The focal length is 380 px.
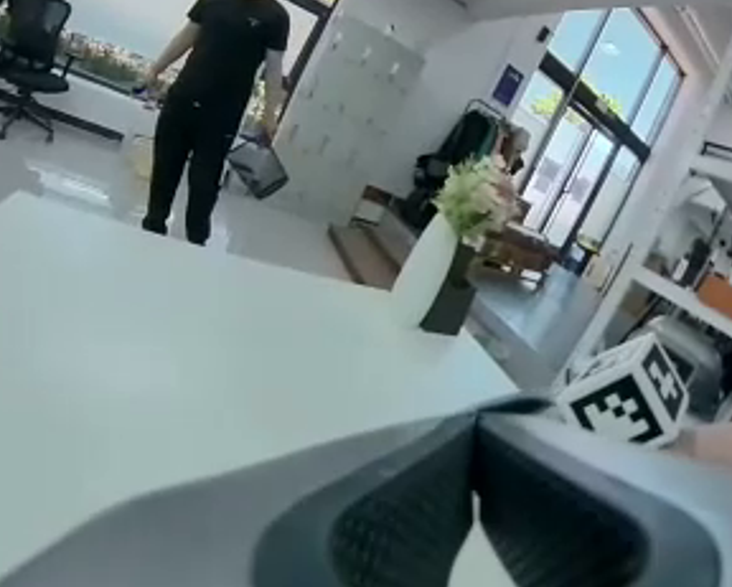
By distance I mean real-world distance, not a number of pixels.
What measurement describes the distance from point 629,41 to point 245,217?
5.942 metres

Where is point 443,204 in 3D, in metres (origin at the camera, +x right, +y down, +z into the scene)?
(0.123, -0.143, 0.600)

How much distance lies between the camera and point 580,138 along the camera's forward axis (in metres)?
4.762

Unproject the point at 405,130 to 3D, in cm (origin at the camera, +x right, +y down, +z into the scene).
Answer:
(37.0, -171.4, 381.6)

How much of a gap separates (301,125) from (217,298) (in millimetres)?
3045

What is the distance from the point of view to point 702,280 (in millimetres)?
1030

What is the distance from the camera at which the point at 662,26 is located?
389.4 centimetres

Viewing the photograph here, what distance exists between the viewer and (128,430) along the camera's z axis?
12.03 inches

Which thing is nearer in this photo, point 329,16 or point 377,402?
point 377,402

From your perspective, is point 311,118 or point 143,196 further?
point 311,118

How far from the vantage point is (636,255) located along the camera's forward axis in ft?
3.441

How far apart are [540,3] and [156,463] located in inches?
141.41

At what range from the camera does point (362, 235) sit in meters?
3.501

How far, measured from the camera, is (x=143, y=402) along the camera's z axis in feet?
1.105

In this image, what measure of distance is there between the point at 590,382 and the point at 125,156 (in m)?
3.644

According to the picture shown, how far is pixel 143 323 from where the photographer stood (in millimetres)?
423

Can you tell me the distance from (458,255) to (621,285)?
0.771 m

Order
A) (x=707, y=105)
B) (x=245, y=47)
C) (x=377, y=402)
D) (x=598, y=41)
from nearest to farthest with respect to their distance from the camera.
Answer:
(x=377, y=402) < (x=707, y=105) < (x=245, y=47) < (x=598, y=41)

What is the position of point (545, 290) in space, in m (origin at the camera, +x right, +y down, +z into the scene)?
(1.772, 0.012, 3.564)

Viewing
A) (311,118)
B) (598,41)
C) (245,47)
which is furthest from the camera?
(598,41)

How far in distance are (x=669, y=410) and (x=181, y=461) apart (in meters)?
0.366

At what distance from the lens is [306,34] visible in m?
3.358

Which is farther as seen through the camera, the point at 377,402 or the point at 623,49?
the point at 623,49
